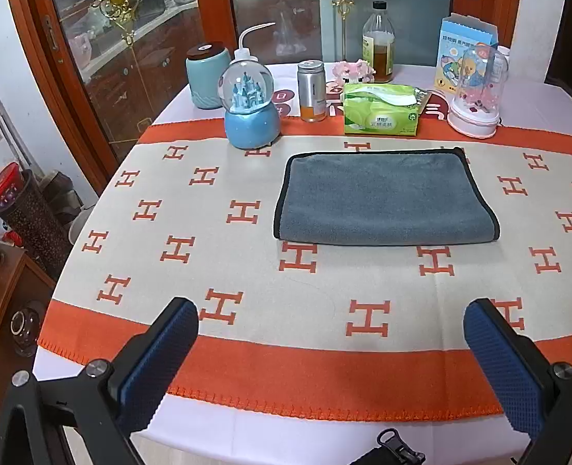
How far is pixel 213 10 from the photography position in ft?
2.325

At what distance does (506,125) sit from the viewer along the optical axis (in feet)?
1.737

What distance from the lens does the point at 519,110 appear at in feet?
1.849

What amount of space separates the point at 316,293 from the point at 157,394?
0.297 metres

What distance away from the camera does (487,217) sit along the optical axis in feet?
1.193

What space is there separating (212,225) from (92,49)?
98.6cm

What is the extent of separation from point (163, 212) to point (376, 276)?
34.1cm

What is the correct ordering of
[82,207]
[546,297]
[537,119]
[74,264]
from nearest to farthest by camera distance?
[546,297] → [74,264] → [537,119] → [82,207]

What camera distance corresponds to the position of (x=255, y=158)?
544 mm

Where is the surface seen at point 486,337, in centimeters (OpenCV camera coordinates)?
(6.7, 3.8, 9.0)

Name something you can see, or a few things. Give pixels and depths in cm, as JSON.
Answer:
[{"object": "bottle", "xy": [377, 44], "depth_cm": 59.8}, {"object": "metal can", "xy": [312, 90], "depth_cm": 55.0}, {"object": "grey towel", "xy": [384, 199], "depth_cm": 43.4}, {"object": "blue snow globe", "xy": [251, 108], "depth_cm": 51.1}, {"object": "green tissue pack", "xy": [381, 108], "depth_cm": 50.1}, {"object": "pink-based dome", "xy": [477, 93], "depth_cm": 46.0}]

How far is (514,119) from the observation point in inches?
21.36

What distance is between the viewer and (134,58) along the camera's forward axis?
2.965ft

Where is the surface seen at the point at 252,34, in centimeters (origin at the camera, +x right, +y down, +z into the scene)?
(-11.5, -56.7, 79.3)

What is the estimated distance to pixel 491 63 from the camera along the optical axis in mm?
409

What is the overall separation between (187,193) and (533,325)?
54.3cm

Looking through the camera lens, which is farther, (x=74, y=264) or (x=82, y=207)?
(x=82, y=207)

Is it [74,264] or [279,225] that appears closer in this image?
[279,225]
